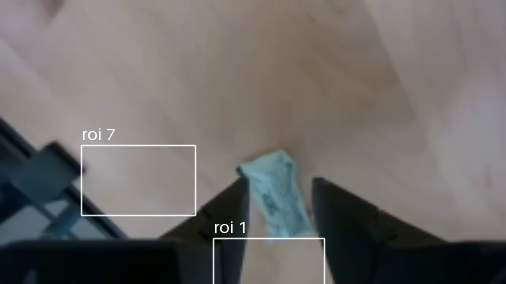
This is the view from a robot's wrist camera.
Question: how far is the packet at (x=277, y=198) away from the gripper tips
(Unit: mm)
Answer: 30

